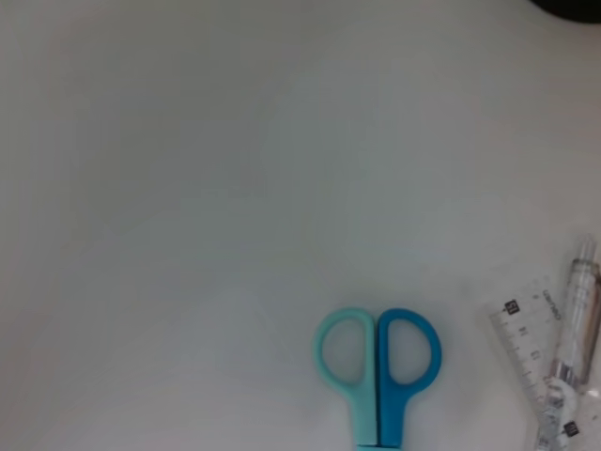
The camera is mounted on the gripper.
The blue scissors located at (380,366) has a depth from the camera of 9.3 inches.
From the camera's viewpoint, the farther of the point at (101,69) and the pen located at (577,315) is the point at (101,69).
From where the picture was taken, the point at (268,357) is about 9.6 inches away.
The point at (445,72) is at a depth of 10.6 inches.
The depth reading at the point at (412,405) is 9.3 inches.
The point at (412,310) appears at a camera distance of 9.6 inches.
